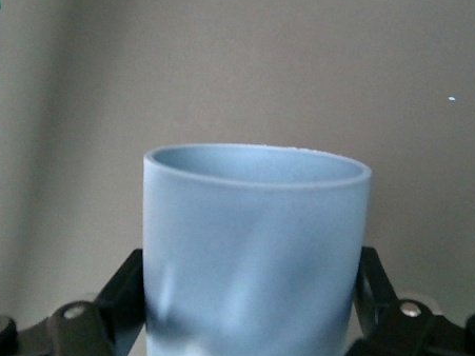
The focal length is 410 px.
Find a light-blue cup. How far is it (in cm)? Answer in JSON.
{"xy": [254, 228], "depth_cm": 10.6}
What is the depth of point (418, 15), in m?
0.487
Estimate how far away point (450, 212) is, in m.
0.566
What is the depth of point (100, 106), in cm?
63.4
